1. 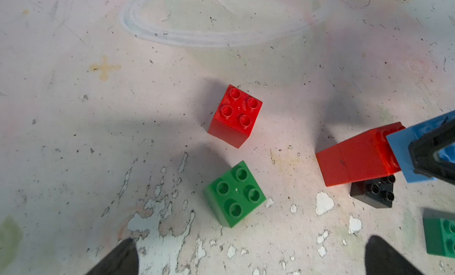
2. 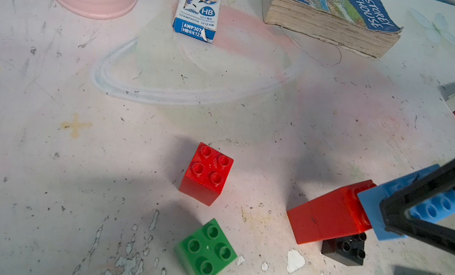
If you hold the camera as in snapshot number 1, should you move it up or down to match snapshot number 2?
up
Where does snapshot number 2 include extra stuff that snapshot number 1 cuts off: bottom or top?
top
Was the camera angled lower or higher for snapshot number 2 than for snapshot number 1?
higher
